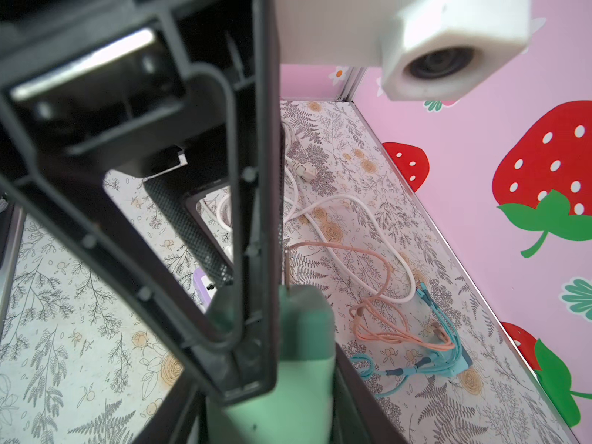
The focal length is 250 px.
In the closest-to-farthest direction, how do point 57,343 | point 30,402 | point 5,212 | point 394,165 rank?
point 30,402, point 57,343, point 5,212, point 394,165

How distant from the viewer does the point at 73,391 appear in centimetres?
25.1

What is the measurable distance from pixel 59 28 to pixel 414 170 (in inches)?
26.83

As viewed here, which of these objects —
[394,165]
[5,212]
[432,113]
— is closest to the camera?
[5,212]

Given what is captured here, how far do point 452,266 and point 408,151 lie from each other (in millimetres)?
271

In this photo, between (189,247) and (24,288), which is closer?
(189,247)

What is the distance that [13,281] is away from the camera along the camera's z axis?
0.28 metres

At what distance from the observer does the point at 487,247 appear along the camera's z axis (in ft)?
1.71

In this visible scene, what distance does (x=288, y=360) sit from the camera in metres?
0.07

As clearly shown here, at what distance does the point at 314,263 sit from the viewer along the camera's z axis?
1.412 ft

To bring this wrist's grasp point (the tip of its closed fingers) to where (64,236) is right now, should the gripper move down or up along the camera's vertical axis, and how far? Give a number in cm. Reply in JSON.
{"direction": "up", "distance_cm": 4.6}

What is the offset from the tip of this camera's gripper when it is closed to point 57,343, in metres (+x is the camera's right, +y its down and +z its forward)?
(-0.269, 0.086, 0.170)

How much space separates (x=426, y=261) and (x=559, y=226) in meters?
0.19

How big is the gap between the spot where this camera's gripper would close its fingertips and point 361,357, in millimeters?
326

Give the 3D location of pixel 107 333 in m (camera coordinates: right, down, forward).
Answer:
(-0.233, 0.129, 0.285)

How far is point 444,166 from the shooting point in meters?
0.57

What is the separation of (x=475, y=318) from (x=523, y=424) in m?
0.14

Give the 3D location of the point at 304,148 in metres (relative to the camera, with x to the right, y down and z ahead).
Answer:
(0.015, -0.160, 0.575)

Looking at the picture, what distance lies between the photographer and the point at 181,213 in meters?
0.10

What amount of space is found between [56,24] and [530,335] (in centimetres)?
66.1

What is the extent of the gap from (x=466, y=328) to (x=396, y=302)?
136 mm

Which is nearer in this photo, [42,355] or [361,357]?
[42,355]

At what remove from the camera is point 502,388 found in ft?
1.40

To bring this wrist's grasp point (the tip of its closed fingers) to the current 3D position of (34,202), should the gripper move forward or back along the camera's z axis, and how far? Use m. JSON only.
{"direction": "back", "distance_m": 0.052}

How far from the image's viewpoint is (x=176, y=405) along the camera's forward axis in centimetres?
6.4

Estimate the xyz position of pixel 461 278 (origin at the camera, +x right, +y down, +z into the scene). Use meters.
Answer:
(0.313, 0.101, 0.519)
